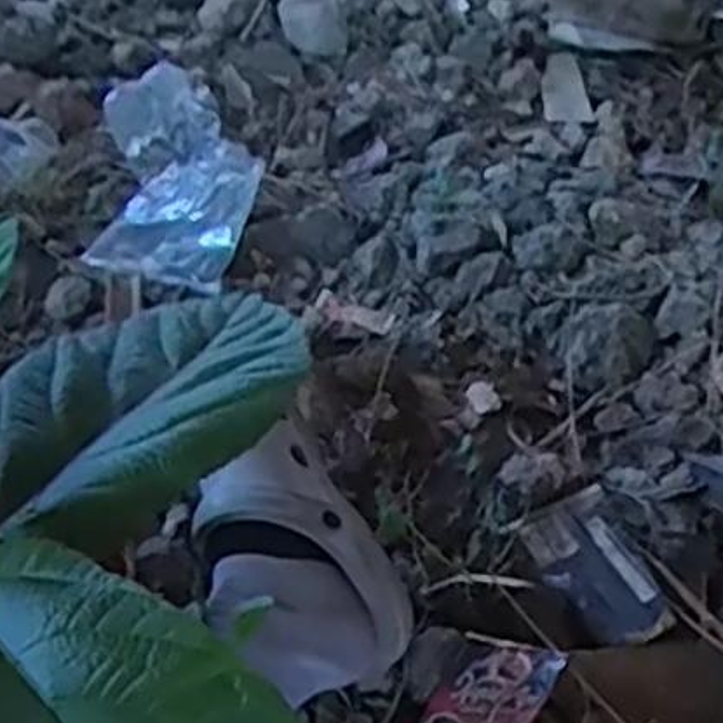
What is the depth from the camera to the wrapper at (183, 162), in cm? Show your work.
Edges: (171, 63), (128, 276)
Actual size parallel to the image plane: about 23.0 cm
Size in the image = sqrt((171 - 128)^2 + (276 - 63)^2) = 217 px
Focal length: about 1120 px
Distance = focal length * actual size / size in the image = 1120 * 23.0 / 217 = 118.7 cm
